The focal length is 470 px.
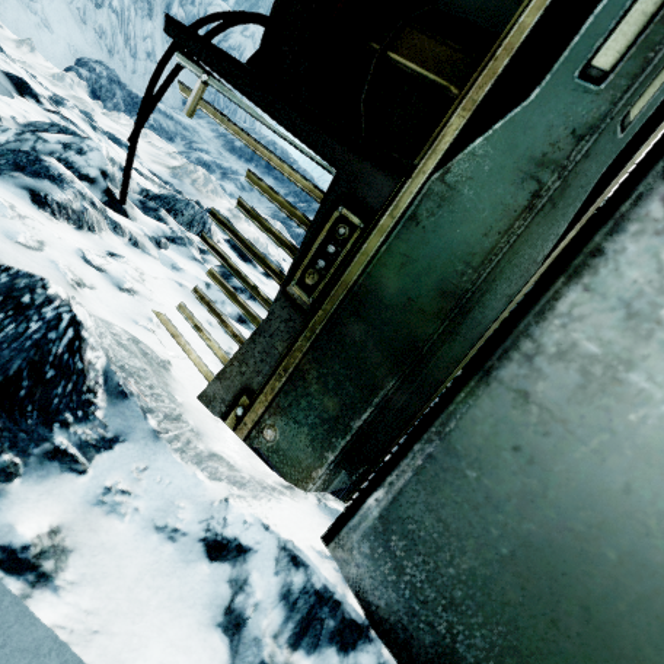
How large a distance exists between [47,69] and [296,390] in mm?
15741

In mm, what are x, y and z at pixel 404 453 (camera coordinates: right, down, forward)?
(120, 204, 755)

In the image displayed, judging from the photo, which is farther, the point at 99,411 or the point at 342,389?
the point at 342,389

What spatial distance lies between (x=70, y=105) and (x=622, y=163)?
7753 mm

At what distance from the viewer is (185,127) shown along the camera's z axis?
65.2 ft

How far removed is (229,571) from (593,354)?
2.02 ft

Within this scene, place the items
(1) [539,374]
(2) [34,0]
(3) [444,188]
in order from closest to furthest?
(1) [539,374]
(3) [444,188]
(2) [34,0]

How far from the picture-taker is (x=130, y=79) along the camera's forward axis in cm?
2110

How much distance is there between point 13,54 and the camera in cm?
1230

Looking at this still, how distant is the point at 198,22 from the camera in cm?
151

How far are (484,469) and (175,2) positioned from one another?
28.7 m

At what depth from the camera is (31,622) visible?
108 cm

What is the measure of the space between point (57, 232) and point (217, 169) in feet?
60.8

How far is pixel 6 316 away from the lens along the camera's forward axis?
0.70 m

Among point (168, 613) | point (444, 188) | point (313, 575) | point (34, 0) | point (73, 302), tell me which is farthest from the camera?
point (34, 0)

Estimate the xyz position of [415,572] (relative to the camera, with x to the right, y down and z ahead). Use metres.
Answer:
(0.14, 0.39, 0.72)

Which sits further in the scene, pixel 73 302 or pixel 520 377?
pixel 73 302

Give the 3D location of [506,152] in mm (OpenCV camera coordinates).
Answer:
(300, -304, 825)

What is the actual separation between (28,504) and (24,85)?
194 inches

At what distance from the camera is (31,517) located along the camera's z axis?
0.59 m

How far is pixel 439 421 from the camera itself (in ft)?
2.40

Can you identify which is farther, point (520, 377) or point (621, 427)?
point (520, 377)

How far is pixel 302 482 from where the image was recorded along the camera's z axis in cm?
96
